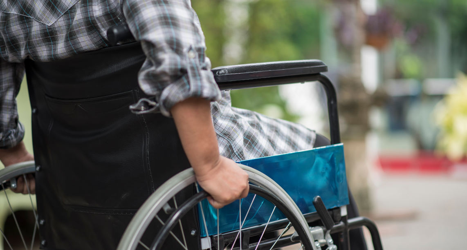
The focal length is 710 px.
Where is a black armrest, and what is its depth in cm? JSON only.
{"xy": [268, 70], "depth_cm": 123.1}
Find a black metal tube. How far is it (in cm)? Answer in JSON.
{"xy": [295, 80], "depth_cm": 129.6}
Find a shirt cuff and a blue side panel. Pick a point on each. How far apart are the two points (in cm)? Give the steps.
Shirt cuff: pixel (182, 88), depth ≈ 104.4 cm
Blue side panel: pixel (293, 181), depth ≈ 127.2 cm
Offset in the image plane ≈ 23.9 cm
Depth offset = 127.2 − 104.4 = 22.8 cm
Distance = √(offset in the image plane² + depth offset²) = √(23.9² + 22.8²) = 33.0 cm
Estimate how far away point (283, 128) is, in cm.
137.8
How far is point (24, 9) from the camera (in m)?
1.185
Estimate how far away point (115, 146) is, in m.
1.174
